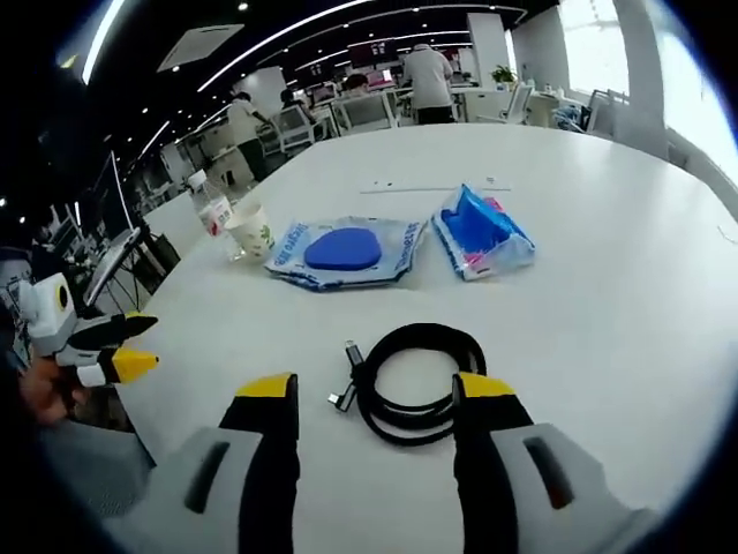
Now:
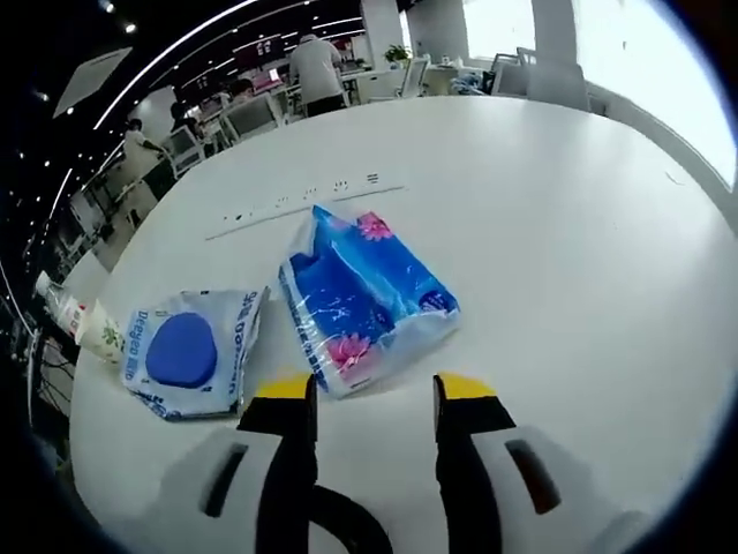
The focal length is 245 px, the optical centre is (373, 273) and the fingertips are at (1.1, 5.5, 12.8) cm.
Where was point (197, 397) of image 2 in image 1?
[360, 274]
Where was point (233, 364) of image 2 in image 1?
[401, 254]
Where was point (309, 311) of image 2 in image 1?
[453, 236]
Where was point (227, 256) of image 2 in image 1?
[384, 205]
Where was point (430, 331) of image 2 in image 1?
[521, 254]
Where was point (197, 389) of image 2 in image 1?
[359, 270]
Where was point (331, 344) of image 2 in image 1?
[465, 253]
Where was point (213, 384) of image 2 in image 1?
[379, 266]
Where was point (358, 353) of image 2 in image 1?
[481, 259]
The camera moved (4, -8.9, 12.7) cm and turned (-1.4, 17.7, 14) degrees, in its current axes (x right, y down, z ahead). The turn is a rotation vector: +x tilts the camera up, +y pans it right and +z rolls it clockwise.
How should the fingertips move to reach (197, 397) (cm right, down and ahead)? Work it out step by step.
Same point in image 1: (360, 274)
Lens distortion: too large to triangulate
Depth by eye ≈ 13.6 cm
Right of the camera ≈ -13.8 cm
Down from the camera ≈ 9.8 cm
From the fingertips = (right, down, depth) - fingertips = (-13.8, 9.8, 13.6) - (1.1, 5.5, 12.8) = (-14.9, 4.3, 0.8) cm
Would closing now pinch that exact spot? no
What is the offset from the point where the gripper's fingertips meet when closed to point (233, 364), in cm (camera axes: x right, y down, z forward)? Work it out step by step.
Same point in image 1: (401, 254)
Lens distortion: too large to triangulate
Depth by eye ≈ 14.7 cm
Right of the camera ≈ -10.1 cm
Down from the camera ≈ 6.6 cm
From the fingertips = (right, down, depth) - fingertips = (-10.1, 6.6, 14.7) - (1.1, 5.5, 12.8) = (-11.2, 1.1, 1.9) cm
Would closing now pinch that exact spot? no
